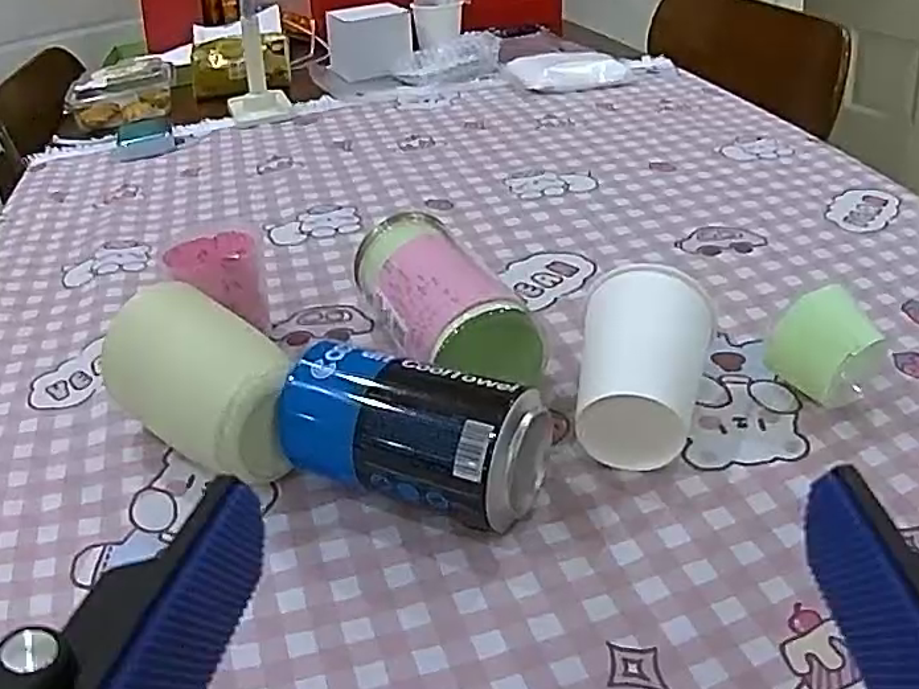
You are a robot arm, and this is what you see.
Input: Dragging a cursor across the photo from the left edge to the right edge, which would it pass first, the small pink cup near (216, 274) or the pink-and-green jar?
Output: the small pink cup
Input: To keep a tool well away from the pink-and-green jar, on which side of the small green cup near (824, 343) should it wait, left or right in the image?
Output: right
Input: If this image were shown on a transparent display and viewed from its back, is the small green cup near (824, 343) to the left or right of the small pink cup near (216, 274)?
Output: left
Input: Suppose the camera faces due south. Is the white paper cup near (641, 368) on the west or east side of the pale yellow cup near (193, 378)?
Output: west
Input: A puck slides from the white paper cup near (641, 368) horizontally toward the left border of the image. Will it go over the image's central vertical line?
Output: yes
